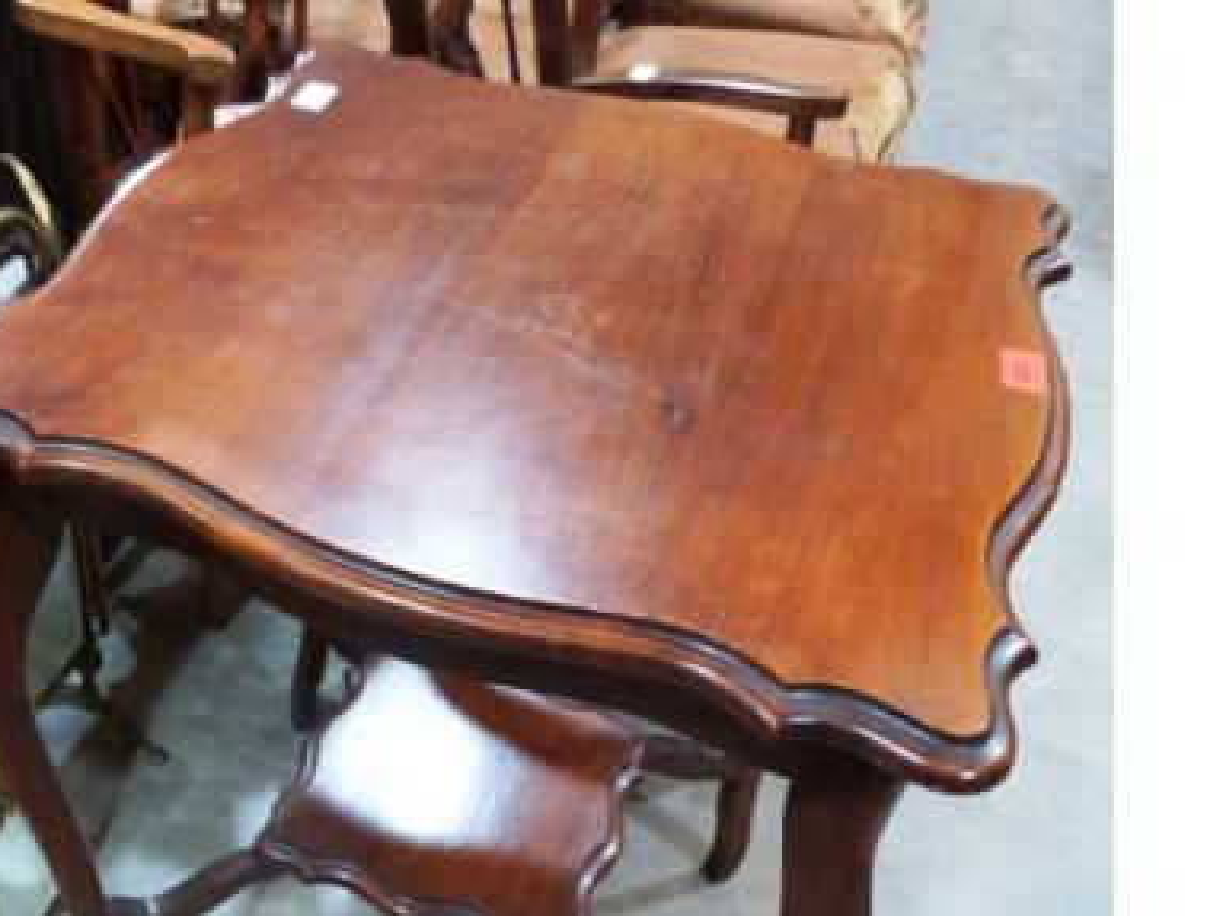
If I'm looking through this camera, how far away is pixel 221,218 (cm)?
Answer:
108
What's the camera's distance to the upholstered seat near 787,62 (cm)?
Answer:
197
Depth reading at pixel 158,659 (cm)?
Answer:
164
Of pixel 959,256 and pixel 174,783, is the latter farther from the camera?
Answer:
Yes.
